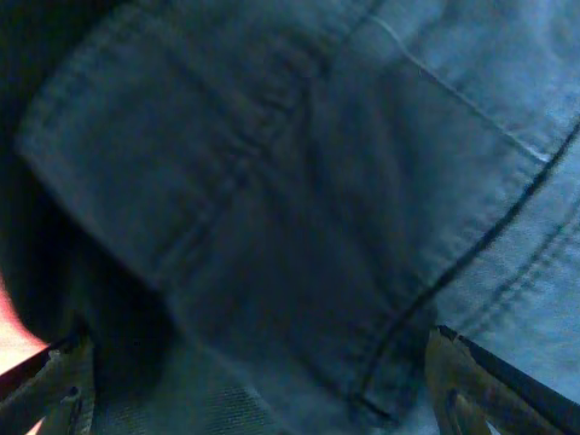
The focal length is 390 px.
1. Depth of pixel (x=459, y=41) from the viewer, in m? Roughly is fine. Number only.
0.10
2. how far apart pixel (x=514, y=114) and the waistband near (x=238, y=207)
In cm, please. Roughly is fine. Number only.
7
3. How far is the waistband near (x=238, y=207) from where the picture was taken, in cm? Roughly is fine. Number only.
9
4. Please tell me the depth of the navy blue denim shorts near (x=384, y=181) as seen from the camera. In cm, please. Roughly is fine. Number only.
10
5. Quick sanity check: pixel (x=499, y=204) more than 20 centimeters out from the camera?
no
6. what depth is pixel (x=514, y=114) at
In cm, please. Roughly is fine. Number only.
10
